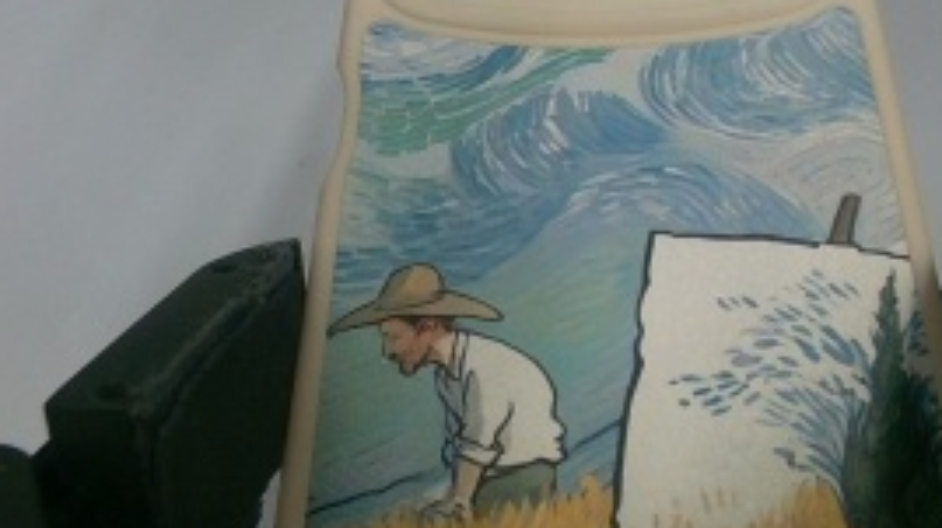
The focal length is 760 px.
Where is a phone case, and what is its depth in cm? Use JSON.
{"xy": [628, 456], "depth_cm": 7.7}
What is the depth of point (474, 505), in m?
0.074
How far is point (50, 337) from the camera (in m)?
0.199
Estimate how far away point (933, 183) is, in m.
0.237
